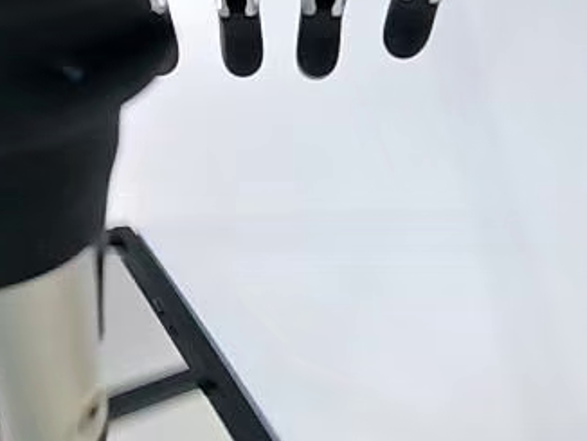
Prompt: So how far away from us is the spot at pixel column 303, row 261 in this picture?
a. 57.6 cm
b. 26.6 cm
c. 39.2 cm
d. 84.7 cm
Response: a.

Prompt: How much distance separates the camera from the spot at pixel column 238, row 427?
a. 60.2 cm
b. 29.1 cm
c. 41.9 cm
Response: a.

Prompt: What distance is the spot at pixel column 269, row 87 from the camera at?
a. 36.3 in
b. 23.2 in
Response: b.

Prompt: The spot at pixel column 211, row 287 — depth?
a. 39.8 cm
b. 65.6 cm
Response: b.

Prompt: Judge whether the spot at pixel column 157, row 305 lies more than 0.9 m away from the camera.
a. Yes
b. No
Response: b.

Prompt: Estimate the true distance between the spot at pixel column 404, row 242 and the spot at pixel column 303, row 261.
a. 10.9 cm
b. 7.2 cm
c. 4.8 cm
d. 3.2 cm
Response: a.

